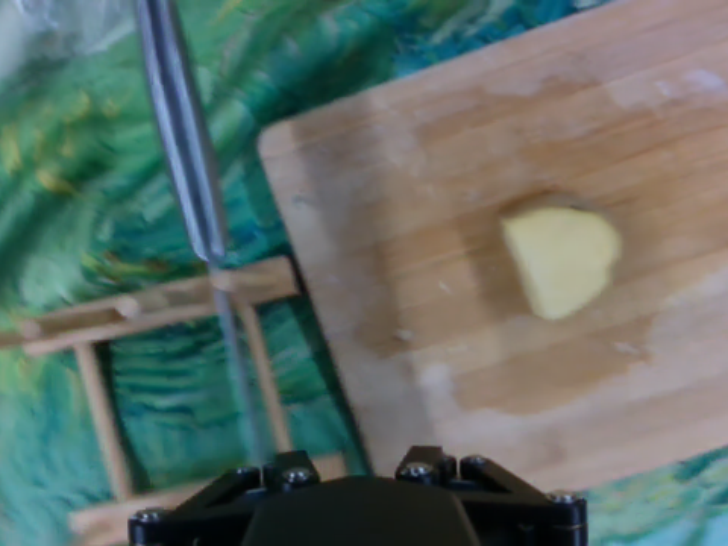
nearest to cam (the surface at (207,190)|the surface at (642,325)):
The surface at (207,190).
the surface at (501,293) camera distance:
363 millimetres.
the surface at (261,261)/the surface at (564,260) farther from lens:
The surface at (261,261).
